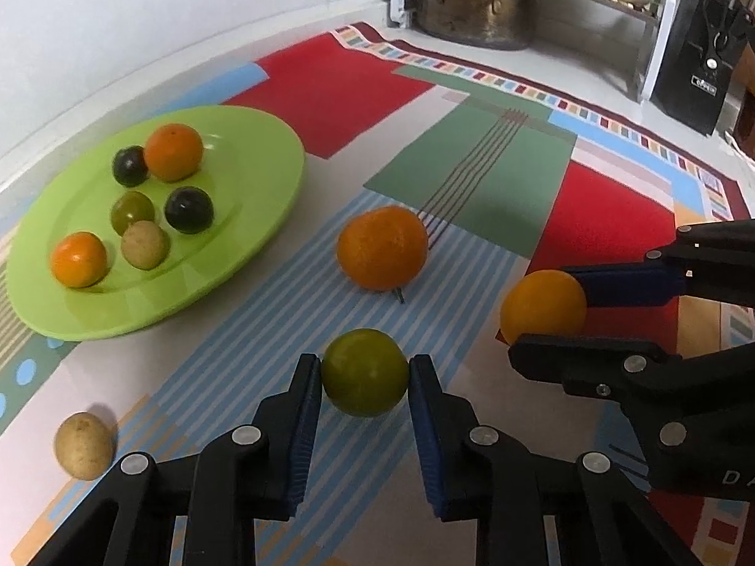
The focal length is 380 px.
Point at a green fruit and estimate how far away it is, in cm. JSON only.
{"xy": [364, 372], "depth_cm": 11.2}
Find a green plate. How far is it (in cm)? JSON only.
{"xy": [258, 197], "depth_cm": 20.5}
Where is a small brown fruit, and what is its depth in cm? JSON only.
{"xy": [85, 445], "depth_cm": 10.3}
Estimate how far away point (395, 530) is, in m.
0.109
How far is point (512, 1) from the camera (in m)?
0.392
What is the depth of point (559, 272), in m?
0.133
